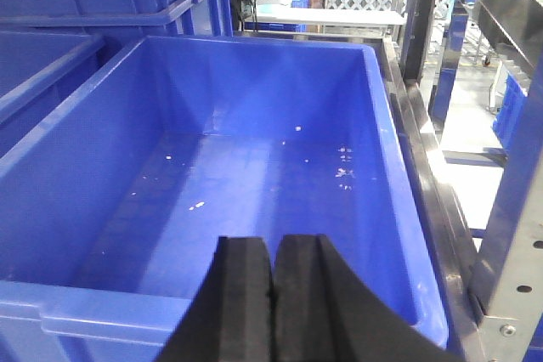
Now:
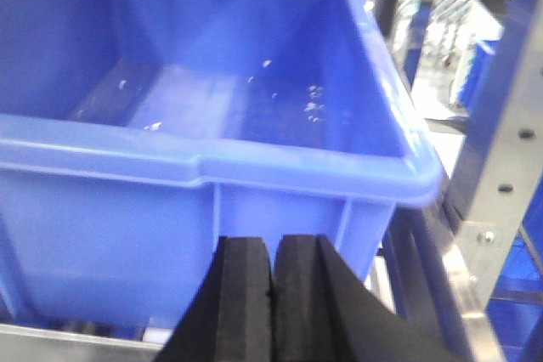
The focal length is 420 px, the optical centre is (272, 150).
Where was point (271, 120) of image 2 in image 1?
[304, 191]
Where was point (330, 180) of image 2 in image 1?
hidden
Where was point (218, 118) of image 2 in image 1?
[256, 192]
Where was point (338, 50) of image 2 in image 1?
[364, 134]
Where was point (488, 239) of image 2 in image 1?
[510, 329]
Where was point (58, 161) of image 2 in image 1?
[133, 336]
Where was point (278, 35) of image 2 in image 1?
[308, 104]
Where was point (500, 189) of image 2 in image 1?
[520, 290]
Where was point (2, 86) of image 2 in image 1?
[71, 197]
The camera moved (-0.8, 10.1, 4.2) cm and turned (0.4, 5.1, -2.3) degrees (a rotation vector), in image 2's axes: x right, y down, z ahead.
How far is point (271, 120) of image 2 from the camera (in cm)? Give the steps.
Same point in image 1: (304, 191)
Lens distortion: small
Corrected for the turn = (304, 191) rotated by (-0.4, -5.1, 2.3) degrees = (265, 194)
Parallax in y = 194 - 120 = 74 px
Pixels from centre = 194 - 150 = 44 px
Depth = (focal length × move down - pixels from centre × move ahead) / parallax = (420 × 10.1 - 44 × 4.2) / 74 = (4242 - 184.8) / 74 = 4057.2 / 74 = 54.8 cm
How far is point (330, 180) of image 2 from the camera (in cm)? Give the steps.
Same point in image 1: hidden, so can't triangulate
Depth ≈ 19.9 cm
